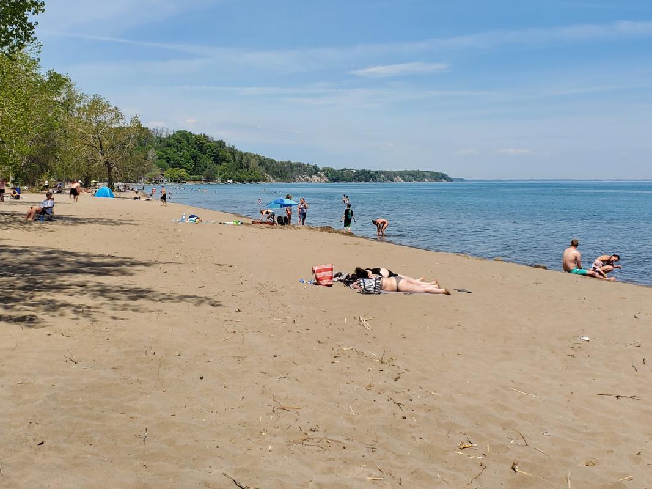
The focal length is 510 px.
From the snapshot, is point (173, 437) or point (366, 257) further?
point (366, 257)

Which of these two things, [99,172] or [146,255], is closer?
[146,255]

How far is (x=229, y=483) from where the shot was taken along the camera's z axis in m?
4.08

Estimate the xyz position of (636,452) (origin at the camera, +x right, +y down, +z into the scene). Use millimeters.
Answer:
(3304, 2215, 5456)

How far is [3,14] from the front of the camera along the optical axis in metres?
19.2

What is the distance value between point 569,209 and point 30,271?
69905 millimetres

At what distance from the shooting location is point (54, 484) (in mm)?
3777

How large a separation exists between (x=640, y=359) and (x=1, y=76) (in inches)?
1144

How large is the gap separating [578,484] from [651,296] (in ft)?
37.7

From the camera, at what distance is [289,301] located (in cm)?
1071

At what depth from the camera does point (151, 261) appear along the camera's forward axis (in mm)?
13824

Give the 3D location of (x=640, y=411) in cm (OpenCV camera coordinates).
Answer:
(400, 213, 652)

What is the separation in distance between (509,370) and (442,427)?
2.58m

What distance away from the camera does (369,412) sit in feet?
18.9

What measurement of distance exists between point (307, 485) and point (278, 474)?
0.90 ft

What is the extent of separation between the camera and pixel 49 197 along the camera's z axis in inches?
893

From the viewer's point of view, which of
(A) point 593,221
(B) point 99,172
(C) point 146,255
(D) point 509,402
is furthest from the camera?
(B) point 99,172

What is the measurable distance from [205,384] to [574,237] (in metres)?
34.0

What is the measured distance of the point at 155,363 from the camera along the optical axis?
253 inches

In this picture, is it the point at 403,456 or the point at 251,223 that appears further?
the point at 251,223

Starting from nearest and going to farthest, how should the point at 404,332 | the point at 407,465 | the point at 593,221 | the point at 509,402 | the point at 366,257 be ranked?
the point at 407,465
the point at 509,402
the point at 404,332
the point at 366,257
the point at 593,221

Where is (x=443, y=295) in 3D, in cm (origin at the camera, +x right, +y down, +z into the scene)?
(290, 126, 1257)

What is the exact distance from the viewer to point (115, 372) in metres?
6.04
